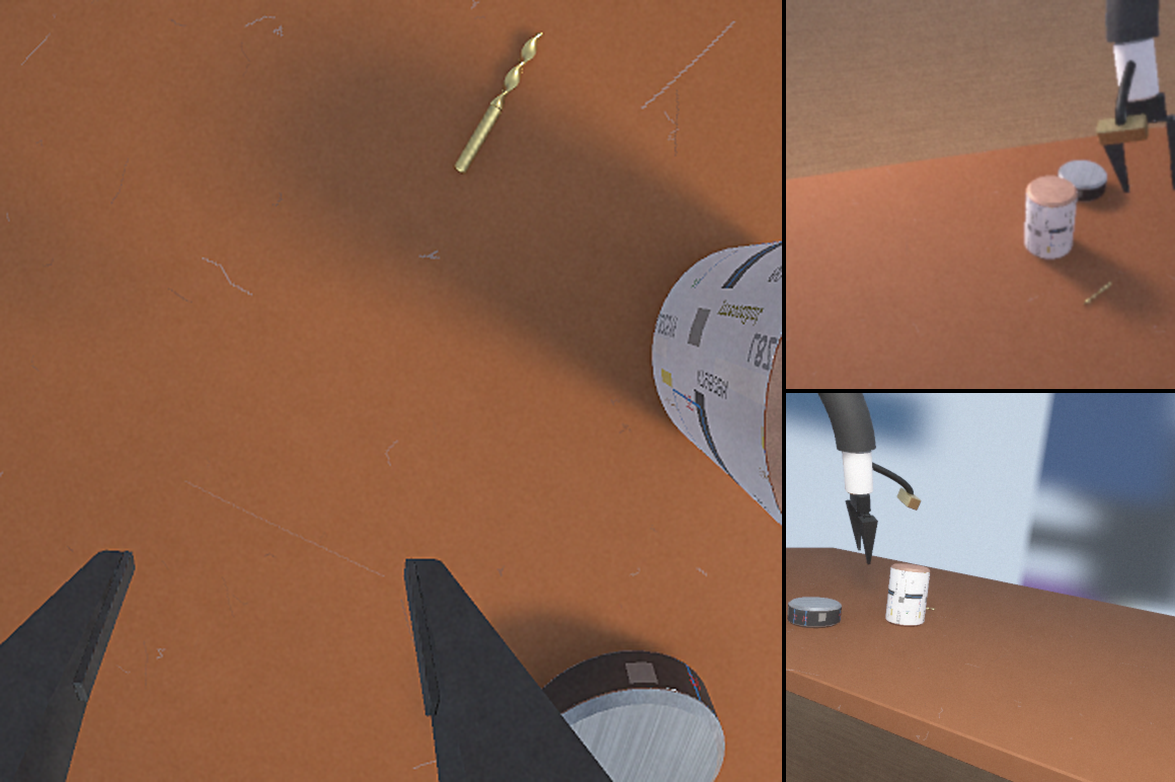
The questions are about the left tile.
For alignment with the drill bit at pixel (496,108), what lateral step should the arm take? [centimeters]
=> Right: 7.2 centimeters
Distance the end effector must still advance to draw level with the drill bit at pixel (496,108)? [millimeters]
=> Around 110 millimeters
